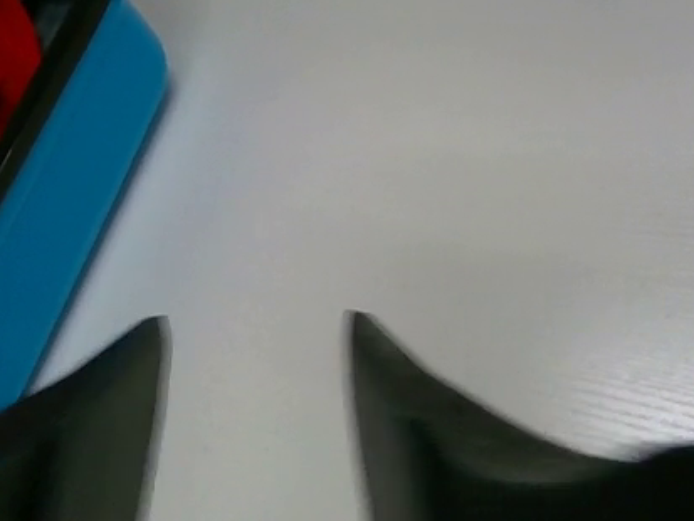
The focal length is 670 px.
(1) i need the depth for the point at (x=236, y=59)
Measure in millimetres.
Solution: Estimated at 511 millimetres.
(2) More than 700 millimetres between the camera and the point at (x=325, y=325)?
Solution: no
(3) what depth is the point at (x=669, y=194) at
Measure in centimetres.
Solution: Its depth is about 34.9 centimetres.
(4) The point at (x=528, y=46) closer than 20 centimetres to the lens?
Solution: no
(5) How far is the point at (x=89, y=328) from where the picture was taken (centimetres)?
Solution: It's 44.2 centimetres away.
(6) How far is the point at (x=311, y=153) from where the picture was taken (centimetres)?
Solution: Close to 44.2 centimetres.
